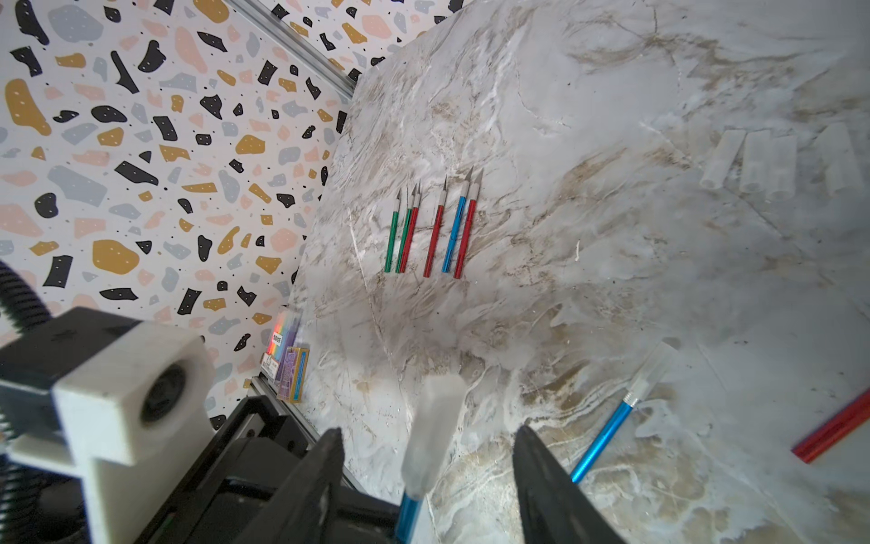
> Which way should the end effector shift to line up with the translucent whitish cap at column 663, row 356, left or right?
right
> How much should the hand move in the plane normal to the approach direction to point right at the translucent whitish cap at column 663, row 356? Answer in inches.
right 6.3 inches, down 2.2 inches
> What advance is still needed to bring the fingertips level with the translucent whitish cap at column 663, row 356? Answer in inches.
4.0 inches
